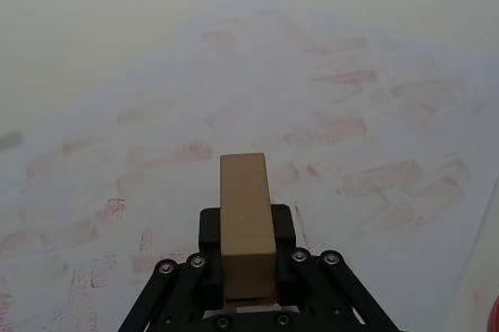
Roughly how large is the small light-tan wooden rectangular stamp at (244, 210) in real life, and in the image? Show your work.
True size ≈ 5.4 cm
Endpoints: (240, 154), (253, 303)
Size in the image = √((253 − 240)² + (303 − 154)²) = 150 px
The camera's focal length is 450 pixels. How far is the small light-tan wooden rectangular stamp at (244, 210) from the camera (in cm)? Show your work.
Distance = focal length × true size ÷ size in the image = 450 × 5.4 ÷ 150 = 16.2 cm
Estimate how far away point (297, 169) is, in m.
0.209
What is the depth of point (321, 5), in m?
0.311
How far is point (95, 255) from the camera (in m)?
0.182
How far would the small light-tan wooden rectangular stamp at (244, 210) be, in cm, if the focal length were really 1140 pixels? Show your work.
Distance = focal length × true size ÷ size in the image = 1140 × 5.4 ÷ 150 = 41.0 cm
